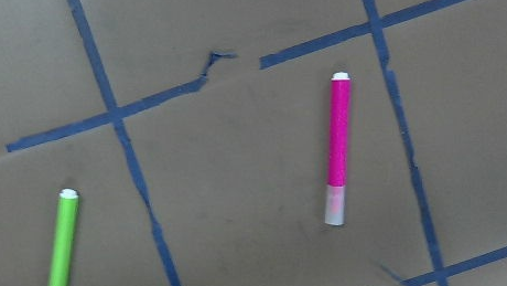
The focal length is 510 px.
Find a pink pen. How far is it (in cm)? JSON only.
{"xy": [340, 82], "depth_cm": 43.7}
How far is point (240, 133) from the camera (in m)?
0.46
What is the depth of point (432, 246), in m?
0.47
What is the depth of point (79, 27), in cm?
43.9
